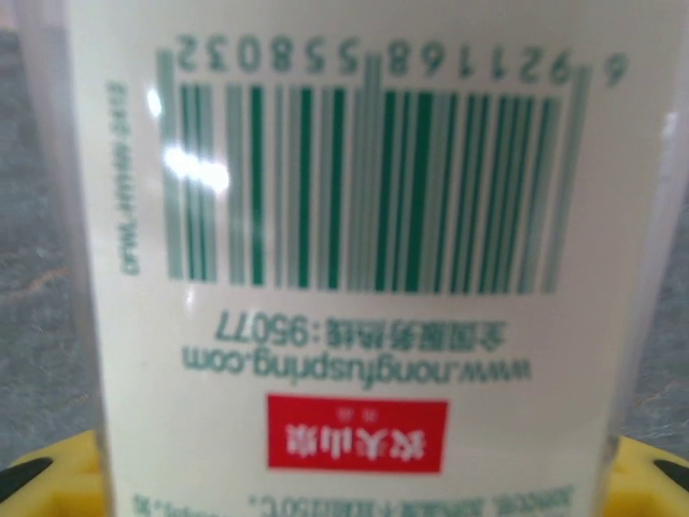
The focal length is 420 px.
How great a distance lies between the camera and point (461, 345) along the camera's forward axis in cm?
4.7

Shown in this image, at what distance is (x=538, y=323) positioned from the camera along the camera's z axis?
0.048 m

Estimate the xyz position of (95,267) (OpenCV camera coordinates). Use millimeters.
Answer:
(-29, 1, 48)

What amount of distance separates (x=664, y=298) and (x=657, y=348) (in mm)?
46

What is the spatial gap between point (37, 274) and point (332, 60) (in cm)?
38.8

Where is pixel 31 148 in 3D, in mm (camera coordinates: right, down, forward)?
(-302, -102, 396)

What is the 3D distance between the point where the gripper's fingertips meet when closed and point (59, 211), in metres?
0.378

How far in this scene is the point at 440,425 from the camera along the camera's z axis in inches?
1.91

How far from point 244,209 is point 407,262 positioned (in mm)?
19

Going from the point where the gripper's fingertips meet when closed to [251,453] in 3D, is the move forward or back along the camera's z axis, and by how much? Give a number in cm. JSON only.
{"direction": "back", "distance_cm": 4.4}

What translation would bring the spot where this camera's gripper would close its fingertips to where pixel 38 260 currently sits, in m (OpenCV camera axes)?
(-0.255, -0.031, 0.249)

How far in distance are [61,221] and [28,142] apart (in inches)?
4.19

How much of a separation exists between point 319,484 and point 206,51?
4.9cm

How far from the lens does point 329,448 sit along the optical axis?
0.049m

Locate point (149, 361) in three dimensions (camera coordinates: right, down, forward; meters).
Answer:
(-0.023, 0.012, 0.049)

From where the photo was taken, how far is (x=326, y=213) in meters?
0.045

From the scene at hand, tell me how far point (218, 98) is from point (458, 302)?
0.111ft

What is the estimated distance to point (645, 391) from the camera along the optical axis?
0.994 feet

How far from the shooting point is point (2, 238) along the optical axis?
1.152 ft

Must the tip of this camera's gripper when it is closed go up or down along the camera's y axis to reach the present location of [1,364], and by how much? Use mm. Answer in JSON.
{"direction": "down", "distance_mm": 44}

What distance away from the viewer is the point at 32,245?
1.143 ft

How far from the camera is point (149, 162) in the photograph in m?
0.046
